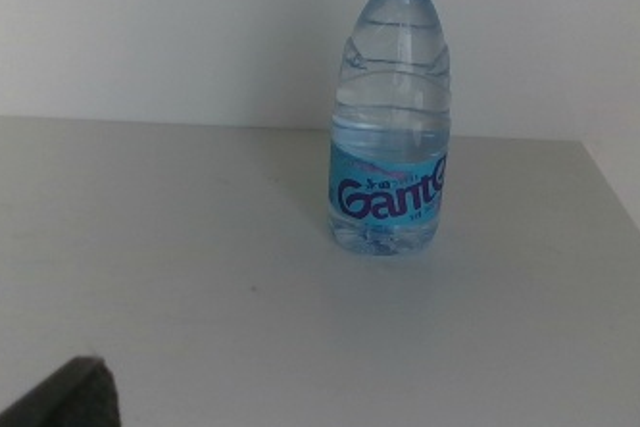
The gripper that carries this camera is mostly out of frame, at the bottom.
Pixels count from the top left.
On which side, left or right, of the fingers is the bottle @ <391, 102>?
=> Right
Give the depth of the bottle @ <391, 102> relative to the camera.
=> 47.2 centimeters
